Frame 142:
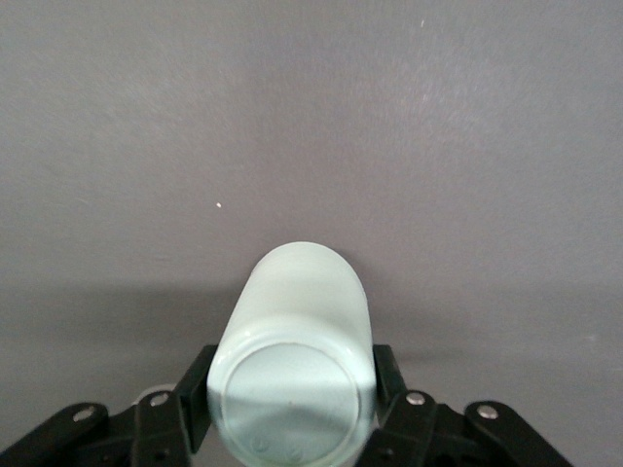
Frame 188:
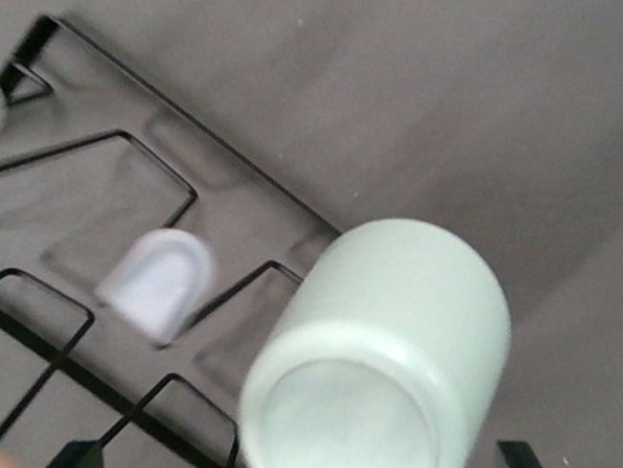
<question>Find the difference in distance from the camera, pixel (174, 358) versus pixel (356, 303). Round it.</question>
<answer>15 cm</answer>
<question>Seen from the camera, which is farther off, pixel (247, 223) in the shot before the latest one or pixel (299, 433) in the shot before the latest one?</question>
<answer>Pixel (247, 223) in the shot before the latest one</answer>
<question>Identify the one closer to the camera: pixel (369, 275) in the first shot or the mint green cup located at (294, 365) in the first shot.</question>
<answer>The mint green cup located at (294, 365) in the first shot</answer>
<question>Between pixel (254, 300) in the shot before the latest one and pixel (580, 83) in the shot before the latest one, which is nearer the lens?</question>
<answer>Pixel (254, 300) in the shot before the latest one</answer>
